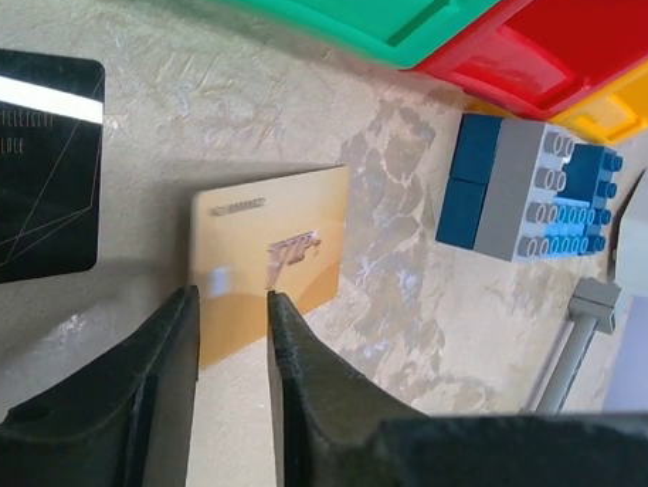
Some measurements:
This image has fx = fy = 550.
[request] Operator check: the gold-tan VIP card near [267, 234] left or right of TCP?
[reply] right
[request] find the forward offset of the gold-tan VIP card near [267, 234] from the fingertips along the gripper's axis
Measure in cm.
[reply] 3
